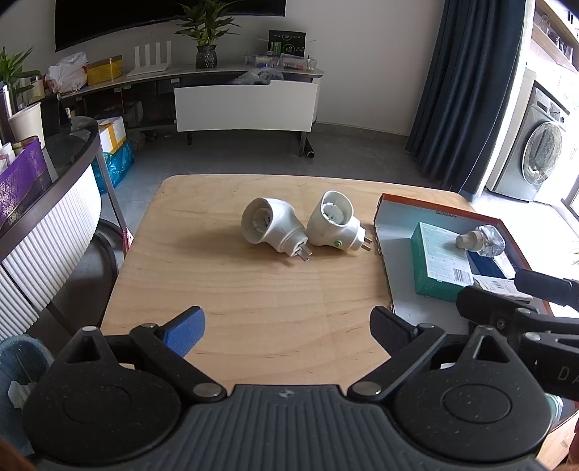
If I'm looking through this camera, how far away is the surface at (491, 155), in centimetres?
96 cm

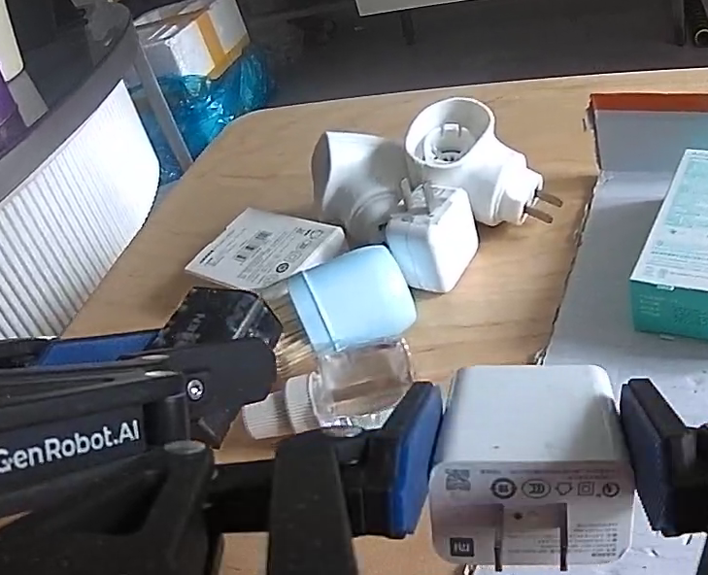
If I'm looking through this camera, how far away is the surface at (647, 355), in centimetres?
27 cm

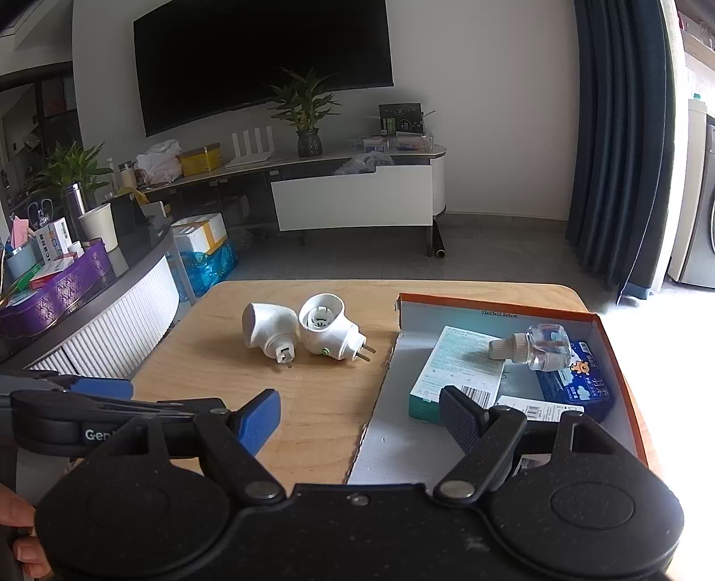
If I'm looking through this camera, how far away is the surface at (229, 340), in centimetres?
38 cm

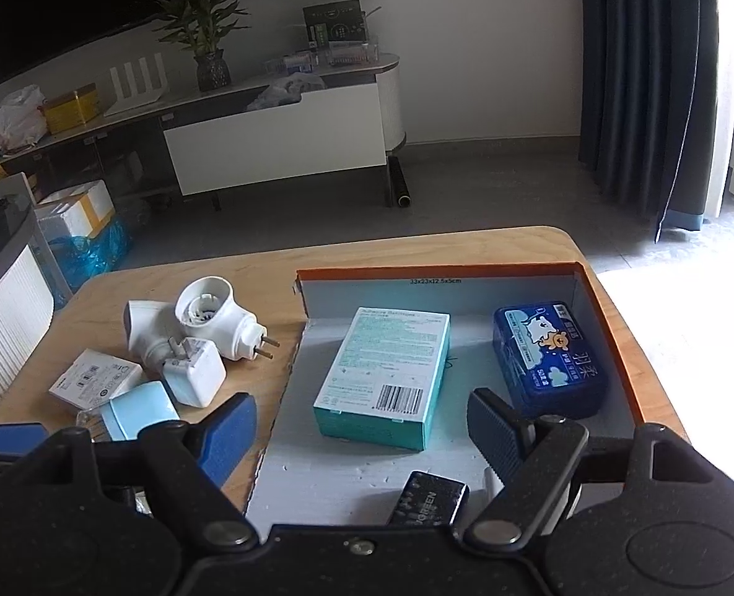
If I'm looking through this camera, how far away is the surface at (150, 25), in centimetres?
122 cm

